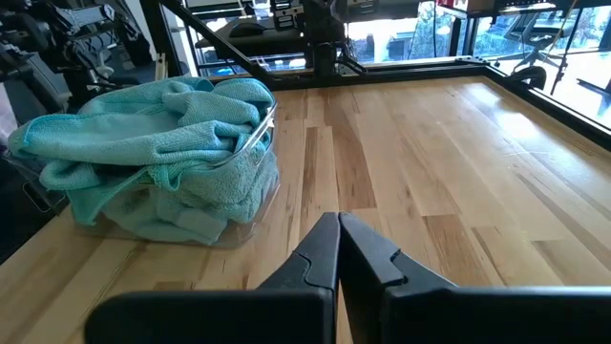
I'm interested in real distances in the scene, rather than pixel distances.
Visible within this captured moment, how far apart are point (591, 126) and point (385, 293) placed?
21.43 inches

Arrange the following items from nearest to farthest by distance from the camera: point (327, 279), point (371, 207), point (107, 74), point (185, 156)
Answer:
point (327, 279) < point (185, 156) < point (371, 207) < point (107, 74)

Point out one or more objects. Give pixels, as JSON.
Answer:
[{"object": "clear basket", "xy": [250, 196]}]

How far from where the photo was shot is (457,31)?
2998mm

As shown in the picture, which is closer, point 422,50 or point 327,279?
point 327,279

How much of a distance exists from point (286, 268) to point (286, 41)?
1.07 m

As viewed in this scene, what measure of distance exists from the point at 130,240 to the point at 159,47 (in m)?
0.51

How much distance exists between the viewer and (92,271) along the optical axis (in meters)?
0.31

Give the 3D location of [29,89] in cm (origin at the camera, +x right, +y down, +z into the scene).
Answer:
(-57.1, -16.8, 62.0)

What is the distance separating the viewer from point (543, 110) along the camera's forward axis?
0.53 m

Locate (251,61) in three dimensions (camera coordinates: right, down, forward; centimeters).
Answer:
(-13.8, -25.4, 71.0)

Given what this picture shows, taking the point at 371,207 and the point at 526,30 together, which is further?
the point at 526,30

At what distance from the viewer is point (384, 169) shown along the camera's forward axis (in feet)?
1.37

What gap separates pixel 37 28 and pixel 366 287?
82.4 cm

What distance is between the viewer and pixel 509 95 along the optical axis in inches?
23.80

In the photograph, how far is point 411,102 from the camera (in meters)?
0.61

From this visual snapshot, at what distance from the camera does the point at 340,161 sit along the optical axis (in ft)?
1.46

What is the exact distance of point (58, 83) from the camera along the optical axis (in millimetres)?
757
